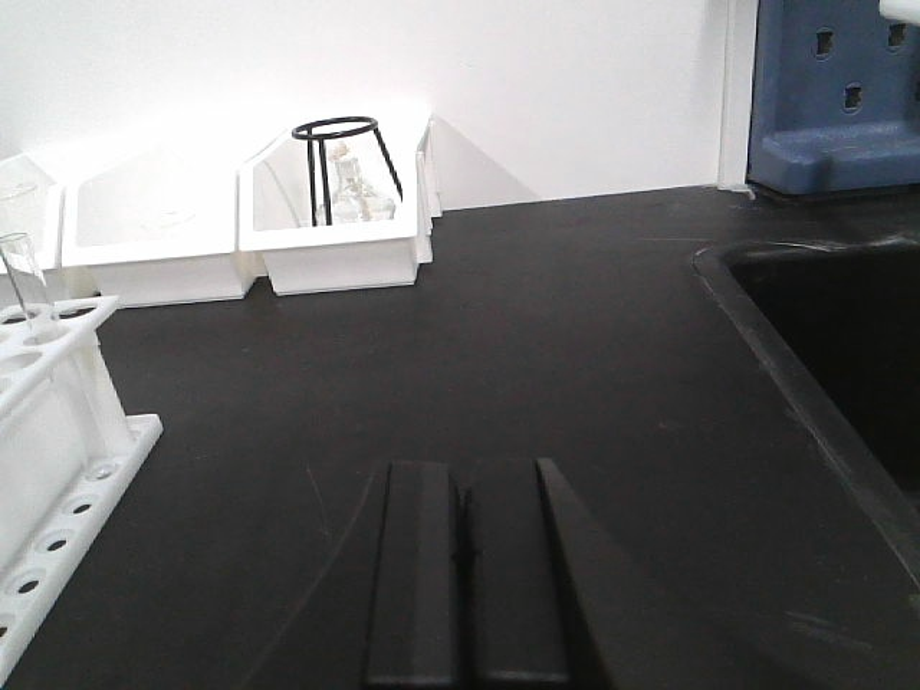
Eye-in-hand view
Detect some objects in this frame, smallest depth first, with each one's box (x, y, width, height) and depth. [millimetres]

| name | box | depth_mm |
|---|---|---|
| white test tube rack | [0, 298, 162, 389] | 396 |
| white plastic bin | [239, 108, 201, 187] | 625 |
| black sink | [694, 237, 226, 338] | 633 |
| clear glass flask | [318, 144, 77, 80] | 689 |
| white plastic bin | [0, 154, 75, 154] | 732 |
| white plastic bin | [62, 145, 194, 161] | 760 |

